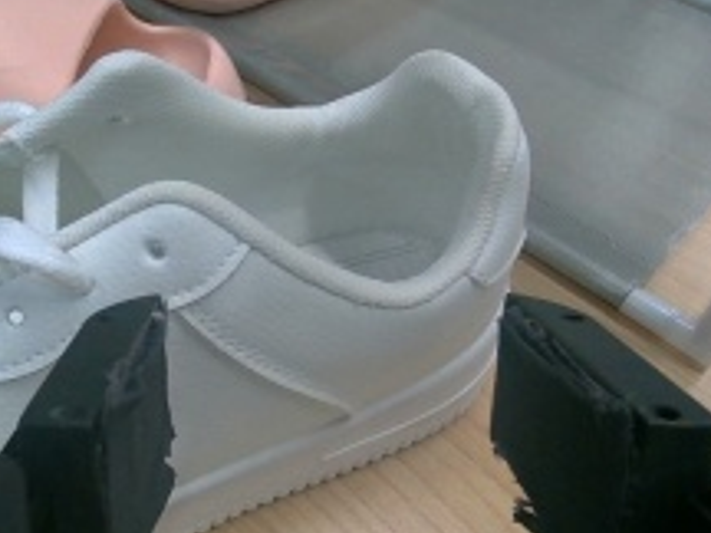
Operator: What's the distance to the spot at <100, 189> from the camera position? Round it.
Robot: 7in
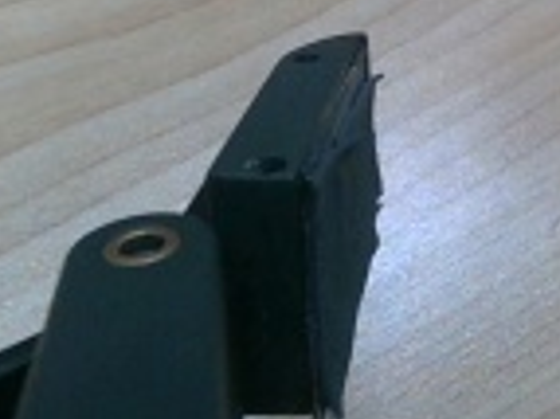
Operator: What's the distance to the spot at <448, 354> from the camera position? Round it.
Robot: 5in
